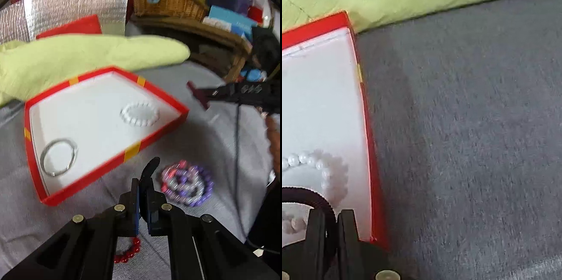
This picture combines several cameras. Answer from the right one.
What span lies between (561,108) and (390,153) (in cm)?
14.2

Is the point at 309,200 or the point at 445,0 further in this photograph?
the point at 445,0

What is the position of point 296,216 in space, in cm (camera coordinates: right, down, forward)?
(-8.4, 5.4, 19.6)

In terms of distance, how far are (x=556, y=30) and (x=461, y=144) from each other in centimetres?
17.9

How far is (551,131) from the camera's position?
219 mm

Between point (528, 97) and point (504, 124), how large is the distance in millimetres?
36

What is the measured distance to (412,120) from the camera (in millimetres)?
244

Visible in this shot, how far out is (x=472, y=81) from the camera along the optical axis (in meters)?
0.262

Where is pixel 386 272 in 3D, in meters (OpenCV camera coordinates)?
(-0.008, 0.038, 0.083)

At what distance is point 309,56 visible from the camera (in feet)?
1.048

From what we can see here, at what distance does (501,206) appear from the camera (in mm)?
191

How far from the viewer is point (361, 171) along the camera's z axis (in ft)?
0.709

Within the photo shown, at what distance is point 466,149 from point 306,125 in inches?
5.37

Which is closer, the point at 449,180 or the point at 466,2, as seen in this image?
the point at 449,180

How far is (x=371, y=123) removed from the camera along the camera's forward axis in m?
0.248

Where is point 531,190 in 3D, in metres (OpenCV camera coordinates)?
(0.074, 0.032, 0.193)

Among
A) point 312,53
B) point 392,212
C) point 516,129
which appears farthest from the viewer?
point 312,53

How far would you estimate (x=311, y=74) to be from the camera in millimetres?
297

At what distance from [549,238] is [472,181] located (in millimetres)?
64

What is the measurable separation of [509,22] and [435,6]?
0.276ft

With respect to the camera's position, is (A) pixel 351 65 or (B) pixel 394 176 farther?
(A) pixel 351 65

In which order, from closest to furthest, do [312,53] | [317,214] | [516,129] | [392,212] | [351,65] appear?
[317,214] < [392,212] < [516,129] < [351,65] < [312,53]
